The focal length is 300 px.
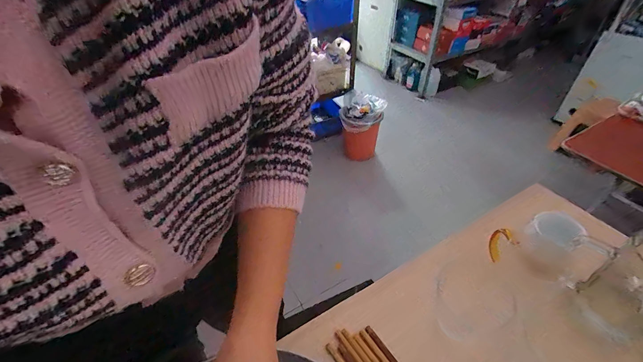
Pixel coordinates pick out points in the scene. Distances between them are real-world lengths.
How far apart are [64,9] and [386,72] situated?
2593mm

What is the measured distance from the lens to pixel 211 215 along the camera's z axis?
0.804 ft

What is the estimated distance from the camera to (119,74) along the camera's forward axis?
0.150 m

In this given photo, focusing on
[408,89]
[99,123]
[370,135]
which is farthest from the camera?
[408,89]

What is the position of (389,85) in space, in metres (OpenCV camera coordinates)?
(0.568, -0.798, 2.482)

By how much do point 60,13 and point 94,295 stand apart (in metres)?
0.152

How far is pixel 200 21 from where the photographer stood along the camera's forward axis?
16.6 centimetres

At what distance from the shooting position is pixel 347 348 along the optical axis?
374 mm

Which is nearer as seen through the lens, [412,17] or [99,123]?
[99,123]

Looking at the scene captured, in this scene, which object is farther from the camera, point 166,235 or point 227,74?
point 166,235

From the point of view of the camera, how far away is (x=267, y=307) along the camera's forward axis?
0.800ft

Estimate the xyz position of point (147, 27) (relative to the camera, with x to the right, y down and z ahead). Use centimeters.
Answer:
(-8.5, -7.6, 14.7)

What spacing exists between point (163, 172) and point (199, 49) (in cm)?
7.5

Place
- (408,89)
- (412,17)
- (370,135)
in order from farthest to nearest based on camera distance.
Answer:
(408,89), (412,17), (370,135)

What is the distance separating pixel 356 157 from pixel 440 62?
3.583 ft

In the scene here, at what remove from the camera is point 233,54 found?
17.4 centimetres

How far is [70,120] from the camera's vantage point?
15.6 centimetres

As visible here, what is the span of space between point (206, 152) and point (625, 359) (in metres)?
0.528

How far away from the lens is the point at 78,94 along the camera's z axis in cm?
15.3

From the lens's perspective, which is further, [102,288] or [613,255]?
[613,255]

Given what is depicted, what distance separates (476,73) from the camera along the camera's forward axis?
206.4 cm

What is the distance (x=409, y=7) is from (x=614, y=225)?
2111 mm

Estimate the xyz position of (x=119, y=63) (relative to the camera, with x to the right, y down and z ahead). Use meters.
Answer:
(-0.101, -0.059, 0.149)
